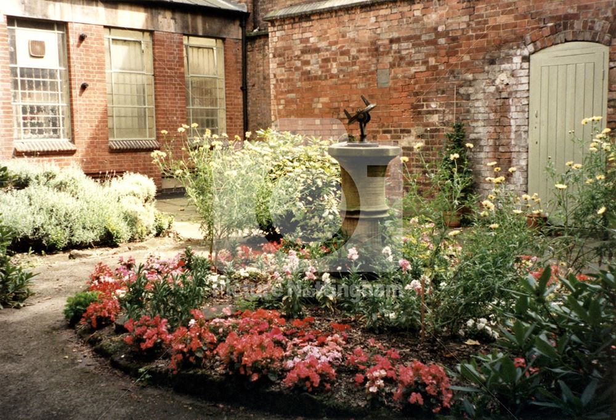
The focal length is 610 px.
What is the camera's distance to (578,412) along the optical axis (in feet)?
8.18

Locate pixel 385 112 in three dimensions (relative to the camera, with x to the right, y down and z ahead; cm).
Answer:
(134, -169, 1048)

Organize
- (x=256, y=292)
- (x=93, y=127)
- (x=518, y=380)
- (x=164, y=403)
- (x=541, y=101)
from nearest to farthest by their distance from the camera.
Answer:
(x=518, y=380) → (x=164, y=403) → (x=256, y=292) → (x=541, y=101) → (x=93, y=127)

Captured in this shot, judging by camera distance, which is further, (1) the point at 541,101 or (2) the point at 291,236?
(1) the point at 541,101

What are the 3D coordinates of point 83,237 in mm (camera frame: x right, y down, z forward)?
(-2961, 362, 7984)

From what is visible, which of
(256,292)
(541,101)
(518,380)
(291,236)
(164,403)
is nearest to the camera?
(518,380)

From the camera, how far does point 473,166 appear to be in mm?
9547

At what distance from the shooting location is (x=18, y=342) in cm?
477

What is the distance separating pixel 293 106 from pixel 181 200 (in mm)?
3304

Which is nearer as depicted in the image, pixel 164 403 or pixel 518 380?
pixel 518 380

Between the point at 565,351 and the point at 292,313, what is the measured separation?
229cm

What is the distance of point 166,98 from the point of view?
45.6 ft

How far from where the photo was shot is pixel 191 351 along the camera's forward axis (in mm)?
3943

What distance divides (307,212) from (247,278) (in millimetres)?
1876

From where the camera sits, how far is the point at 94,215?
8234mm

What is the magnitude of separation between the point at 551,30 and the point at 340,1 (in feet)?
12.9

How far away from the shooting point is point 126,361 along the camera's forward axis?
165 inches

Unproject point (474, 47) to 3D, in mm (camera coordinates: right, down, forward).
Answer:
(2554, -2497, 9312)

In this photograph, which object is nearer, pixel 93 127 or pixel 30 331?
pixel 30 331

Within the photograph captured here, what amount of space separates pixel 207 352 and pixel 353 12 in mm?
8246

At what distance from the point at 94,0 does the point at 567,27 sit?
9261 millimetres

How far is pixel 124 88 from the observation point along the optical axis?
43.9 feet

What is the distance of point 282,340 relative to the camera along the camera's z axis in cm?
403
